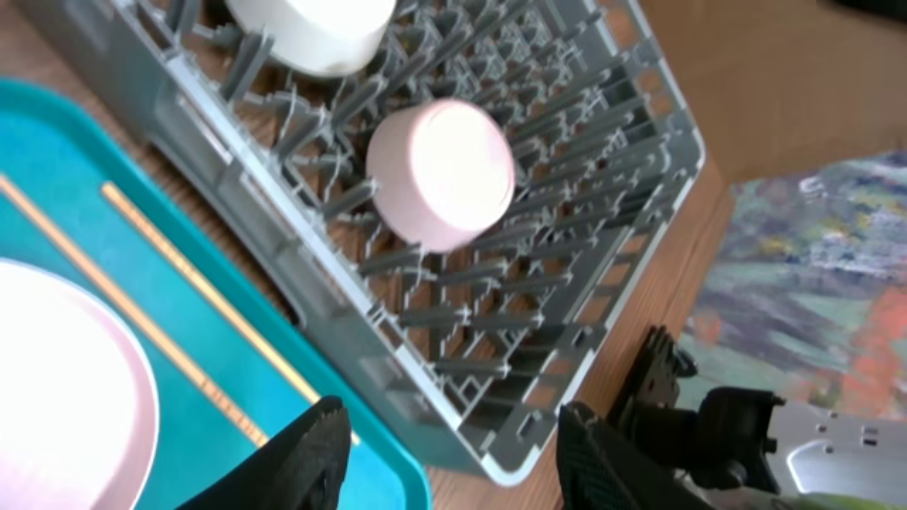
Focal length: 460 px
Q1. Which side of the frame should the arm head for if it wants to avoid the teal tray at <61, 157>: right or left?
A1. Right.

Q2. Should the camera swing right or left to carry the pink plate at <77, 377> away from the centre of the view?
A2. Right.

